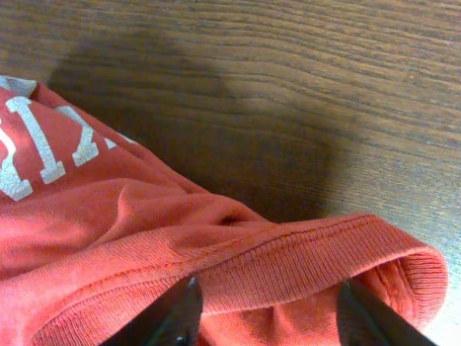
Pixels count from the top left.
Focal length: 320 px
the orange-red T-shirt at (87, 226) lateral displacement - 66 millimetres to the left
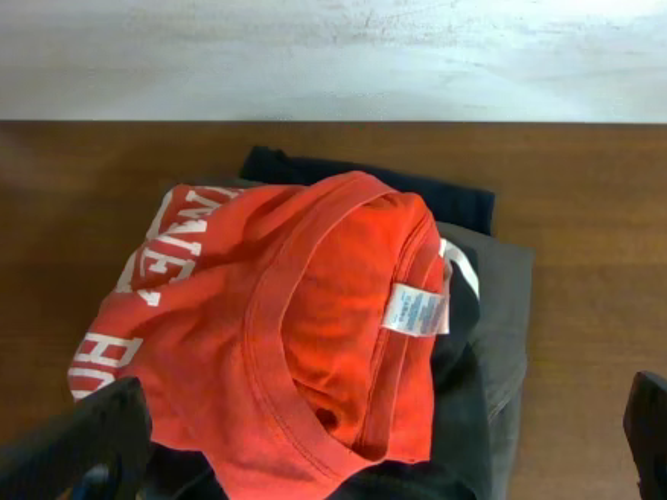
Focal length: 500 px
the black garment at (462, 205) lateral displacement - 64 millimetres to the right
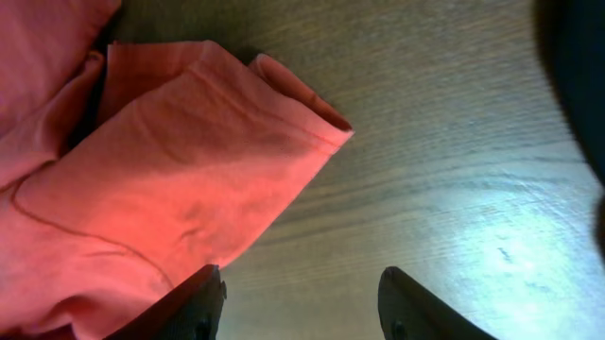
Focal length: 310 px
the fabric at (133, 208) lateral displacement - 79 millimetres to the left
